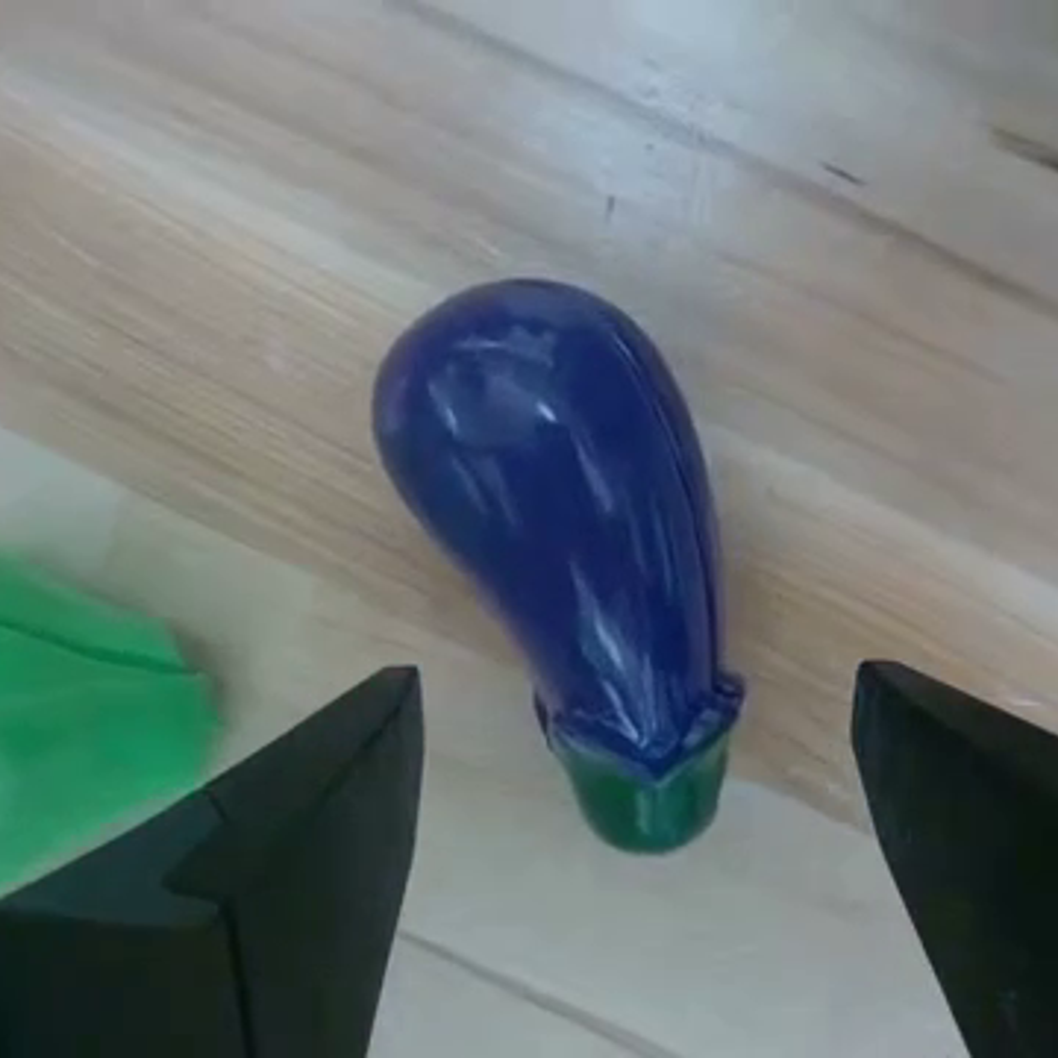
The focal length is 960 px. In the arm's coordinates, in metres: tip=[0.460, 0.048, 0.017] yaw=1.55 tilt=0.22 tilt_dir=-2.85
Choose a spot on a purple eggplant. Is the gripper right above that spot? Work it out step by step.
Purple eggplant: pixel (562, 542)
Going straight down, the gripper lands at: (641, 697)
Error right in the picture ≈ -0.008 m
Error up in the picture ≈ 0.018 m
Picture right, in the arm's axes = (cos(yaw), sin(yaw)) = (cos(1.55), sin(1.55)) = (0.021, 1.000)
Picture up, in the arm's axes = (-sin(yaw), cos(yaw)) = (-1.000, 0.021)
Move = error right × picture right + error up × picture up = -0.008 × (0.021, 1.000) + 0.018 × (-1.000, 0.021) = (-0.018, -0.008) m
Goal = tip + move = (0.460, 0.048) + (-0.018, -0.008) = (0.442, 0.040) m
Length of the move = √((-0.018)² + (-0.008)²) = 0.01970 m
Lined up (within 0.02 m)? 0.01970 < 0.02, so yes
